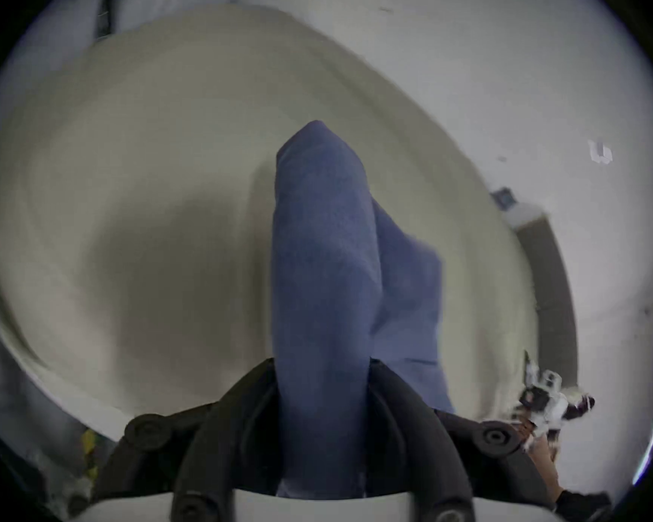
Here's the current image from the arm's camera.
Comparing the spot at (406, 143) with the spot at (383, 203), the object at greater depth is the spot at (406, 143).
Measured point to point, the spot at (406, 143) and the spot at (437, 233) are 8.3 in apart.
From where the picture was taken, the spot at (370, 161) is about 10.7 in away.
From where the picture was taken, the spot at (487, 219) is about 24.3 in away.
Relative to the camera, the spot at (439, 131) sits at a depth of 28.7 in.
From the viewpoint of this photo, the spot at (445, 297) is 10.9 in away.
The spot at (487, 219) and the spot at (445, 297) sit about 22.3 in from each other.
